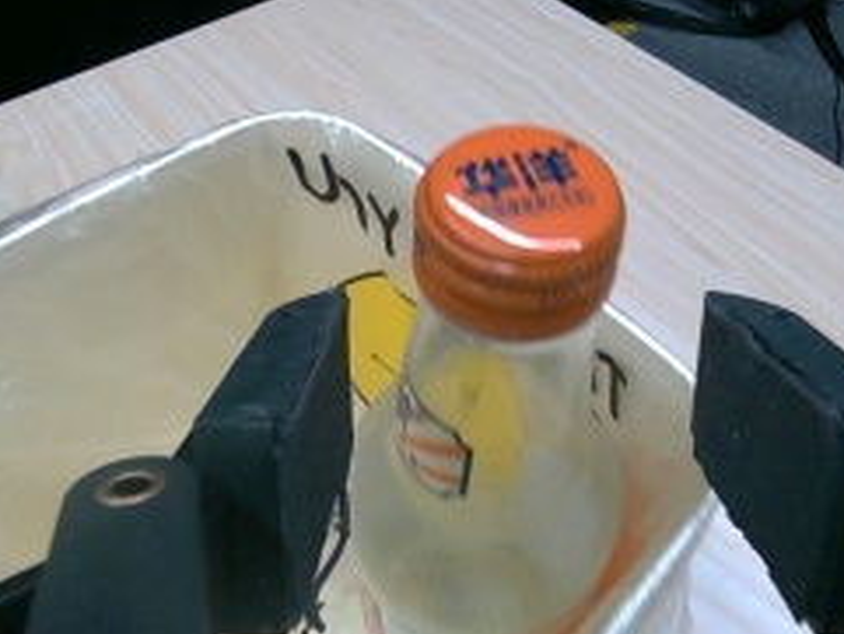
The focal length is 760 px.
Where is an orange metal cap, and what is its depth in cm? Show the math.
Location: (516, 208)
Edges: (520, 127), (520, 338)
Size in the image = 338 - 127 = 211 px
True size ~ 2.8 cm
Distance = focal length * true size / size in the image = 760 * 2.8 / 211 = 10.1 cm
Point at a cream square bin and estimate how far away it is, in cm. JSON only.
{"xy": [29, 359], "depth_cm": 19.4}
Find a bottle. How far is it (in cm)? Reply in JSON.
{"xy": [488, 481], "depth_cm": 11.1}
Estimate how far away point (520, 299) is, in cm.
9.3
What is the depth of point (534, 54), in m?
0.486
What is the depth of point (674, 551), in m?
0.133
